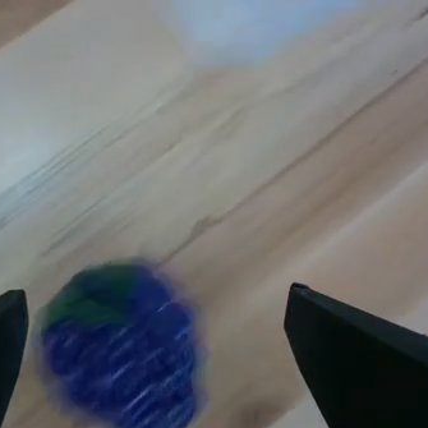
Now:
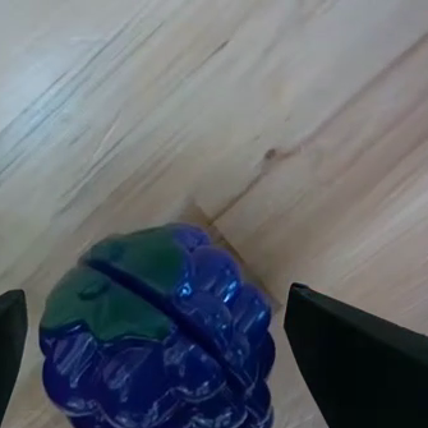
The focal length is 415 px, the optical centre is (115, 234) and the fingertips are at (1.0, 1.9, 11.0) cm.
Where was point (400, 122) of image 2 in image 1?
[298, 202]
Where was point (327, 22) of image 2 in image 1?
[247, 134]
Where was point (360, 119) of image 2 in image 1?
[270, 199]
